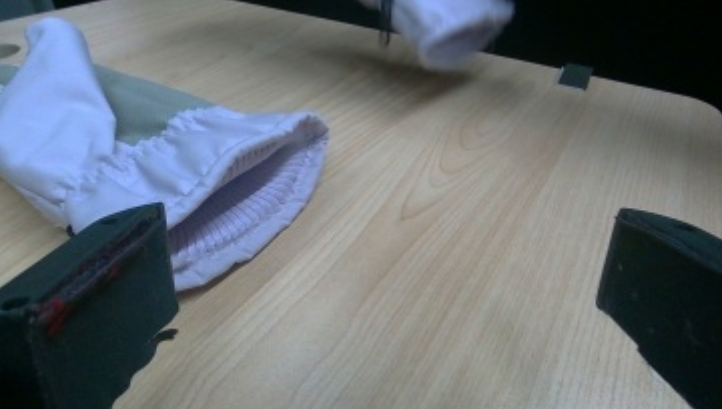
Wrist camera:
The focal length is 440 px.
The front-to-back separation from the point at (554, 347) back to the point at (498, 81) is 18.9 centimetres.
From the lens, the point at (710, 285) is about 6.7 centimetres away.
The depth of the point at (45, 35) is 22.4 centimetres.
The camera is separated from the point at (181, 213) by 15.1 centimetres.
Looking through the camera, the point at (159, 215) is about 8.4 centimetres away.
